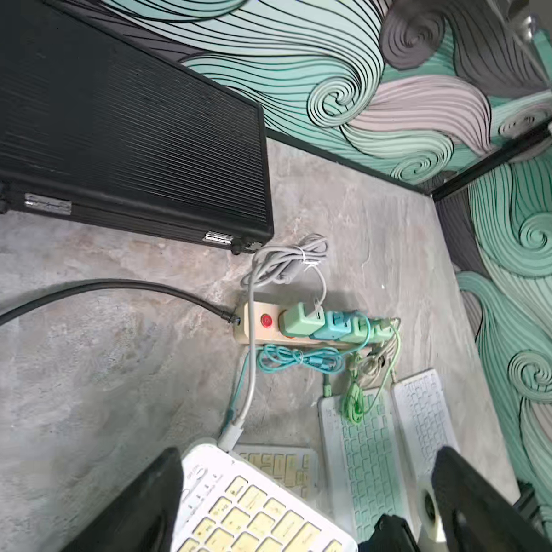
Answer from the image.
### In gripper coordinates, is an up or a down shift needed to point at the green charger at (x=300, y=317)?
It's down.

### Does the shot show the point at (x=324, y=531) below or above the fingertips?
In the shot, the point at (x=324, y=531) is below the fingertips.

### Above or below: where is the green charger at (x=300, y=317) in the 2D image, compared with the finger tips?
In the 2D image, the green charger at (x=300, y=317) is above the finger tips.

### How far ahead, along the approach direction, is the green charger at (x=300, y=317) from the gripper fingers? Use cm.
About 24.9 centimeters along the axis.

